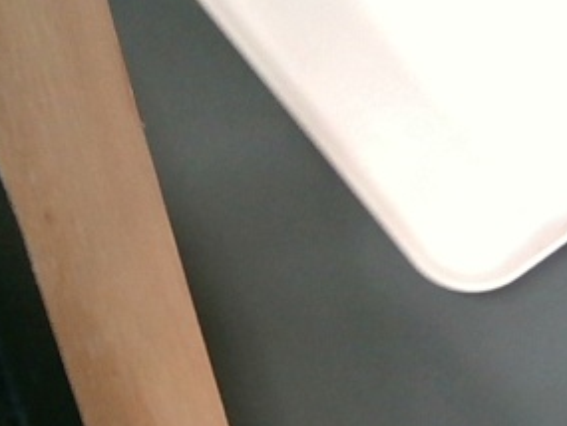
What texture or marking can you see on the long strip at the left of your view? Wood grain with a small knot
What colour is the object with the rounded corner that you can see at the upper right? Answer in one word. White
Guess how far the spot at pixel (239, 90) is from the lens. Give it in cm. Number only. 39.3
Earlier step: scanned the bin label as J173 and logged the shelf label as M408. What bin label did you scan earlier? The bin label was J173
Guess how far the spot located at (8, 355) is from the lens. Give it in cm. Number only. 11.0
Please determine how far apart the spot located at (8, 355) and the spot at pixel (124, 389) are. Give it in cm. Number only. 8.6
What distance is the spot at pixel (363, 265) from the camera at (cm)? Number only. 38.8
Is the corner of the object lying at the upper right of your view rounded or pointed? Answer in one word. Rounded
